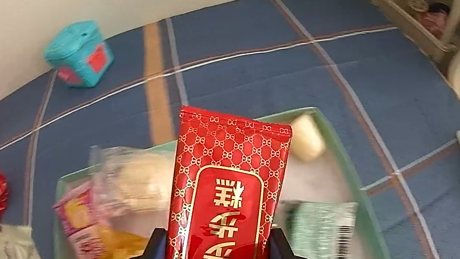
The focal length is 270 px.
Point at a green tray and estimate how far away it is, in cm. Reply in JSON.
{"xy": [366, 223], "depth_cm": 20.0}
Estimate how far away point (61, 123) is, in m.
0.346
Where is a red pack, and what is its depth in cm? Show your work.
Pixel: (230, 165)
Edge pixels: (169, 221), (268, 234)
Apparent size = √((268 − 169)² + (234 − 221)²) = 100 px
True size ≈ 4.6 cm
Distance from the camera = focal length × true size ÷ apparent size = 270 × 4.6 ÷ 100 = 12.4 cm
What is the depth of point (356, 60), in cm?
31.2
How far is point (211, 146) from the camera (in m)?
0.129
